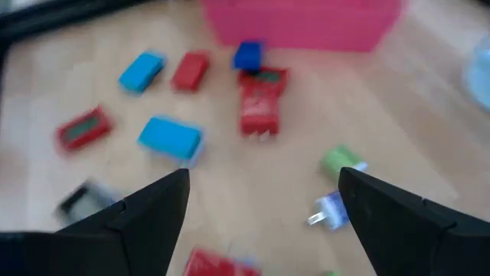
### width check, the red plug block at (194, 62) vs 70 mm: is it wider
[a] No
[b] Yes
[a] No

